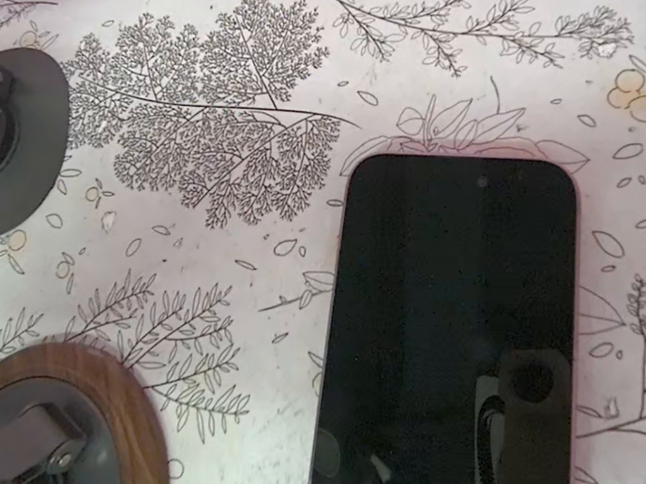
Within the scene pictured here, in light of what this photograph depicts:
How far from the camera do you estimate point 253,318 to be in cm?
21.6

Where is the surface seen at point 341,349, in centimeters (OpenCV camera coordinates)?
(0.6, 3.0, 19.9)

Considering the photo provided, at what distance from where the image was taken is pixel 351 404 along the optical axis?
0.196 m

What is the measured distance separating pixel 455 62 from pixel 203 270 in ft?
0.365

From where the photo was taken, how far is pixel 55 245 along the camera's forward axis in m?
0.246

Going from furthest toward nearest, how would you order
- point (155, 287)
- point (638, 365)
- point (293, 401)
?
point (155, 287), point (293, 401), point (638, 365)

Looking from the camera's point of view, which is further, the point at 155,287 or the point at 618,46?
the point at 155,287

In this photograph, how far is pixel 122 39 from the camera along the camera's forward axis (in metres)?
0.259

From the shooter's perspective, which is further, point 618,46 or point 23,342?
point 23,342

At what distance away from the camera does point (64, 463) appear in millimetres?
206

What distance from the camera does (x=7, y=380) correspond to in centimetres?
23.2

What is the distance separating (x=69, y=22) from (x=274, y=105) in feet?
0.363

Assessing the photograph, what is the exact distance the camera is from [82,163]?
0.824 ft

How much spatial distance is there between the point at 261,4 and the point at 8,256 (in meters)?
0.136

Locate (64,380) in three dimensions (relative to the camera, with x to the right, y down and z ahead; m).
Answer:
(-0.089, 0.043, 0.224)

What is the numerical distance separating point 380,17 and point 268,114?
0.175 feet

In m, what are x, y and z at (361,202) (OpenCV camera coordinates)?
(0.012, -0.013, 0.203)

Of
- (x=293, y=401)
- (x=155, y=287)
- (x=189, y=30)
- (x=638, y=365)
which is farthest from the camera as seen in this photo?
(x=189, y=30)

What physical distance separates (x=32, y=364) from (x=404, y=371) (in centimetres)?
13.3

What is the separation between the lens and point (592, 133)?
7.68 inches

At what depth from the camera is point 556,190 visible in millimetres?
185

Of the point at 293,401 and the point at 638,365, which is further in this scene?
the point at 293,401
